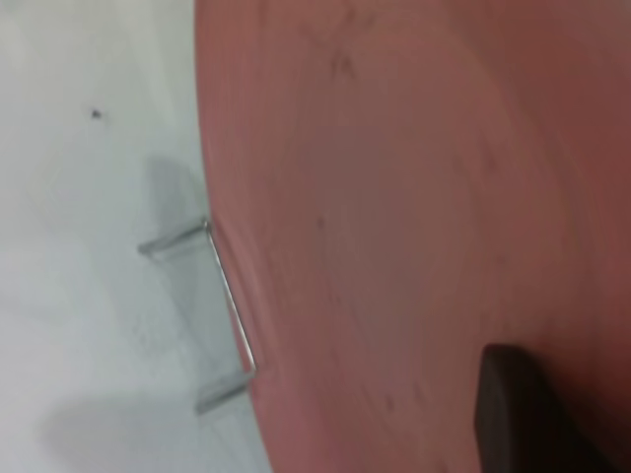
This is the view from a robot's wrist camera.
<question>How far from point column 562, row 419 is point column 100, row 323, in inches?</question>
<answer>10 inches</answer>
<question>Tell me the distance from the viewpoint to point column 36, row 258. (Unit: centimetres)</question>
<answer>30 centimetres</answer>
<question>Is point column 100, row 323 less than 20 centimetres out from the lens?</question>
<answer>No</answer>
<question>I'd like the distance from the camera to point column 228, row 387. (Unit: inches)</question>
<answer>13 inches</answer>
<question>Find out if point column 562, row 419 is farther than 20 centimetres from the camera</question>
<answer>No</answer>
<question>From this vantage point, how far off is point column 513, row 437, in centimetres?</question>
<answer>9 centimetres</answer>
